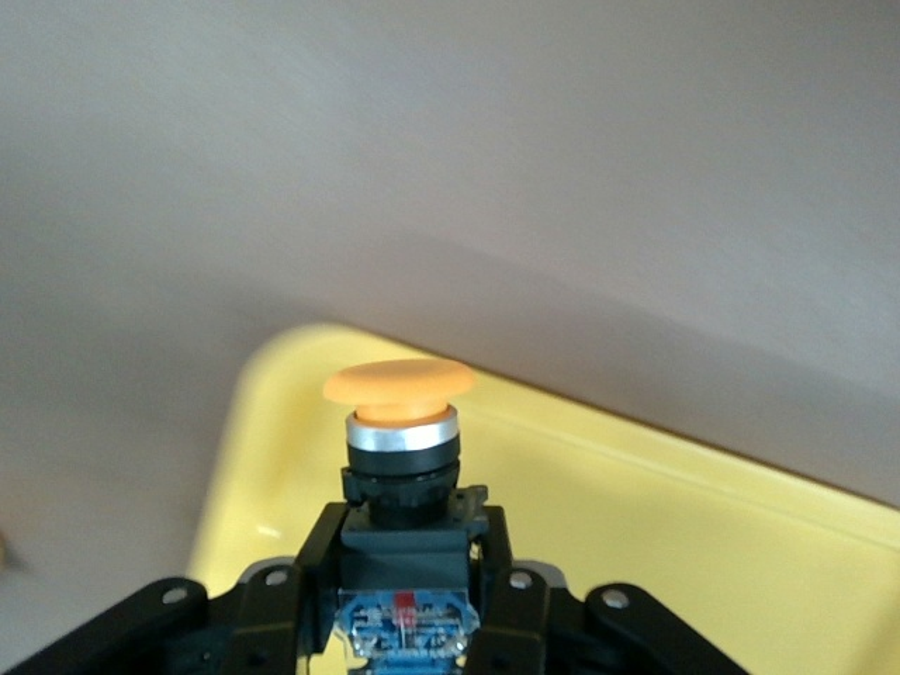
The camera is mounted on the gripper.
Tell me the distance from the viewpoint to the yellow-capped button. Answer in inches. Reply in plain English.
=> Its depth is about 5.3 inches.
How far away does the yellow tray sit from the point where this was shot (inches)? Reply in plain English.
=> Looks like 9.6 inches.
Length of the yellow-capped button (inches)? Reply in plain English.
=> Roughly 1.4 inches at its longest.
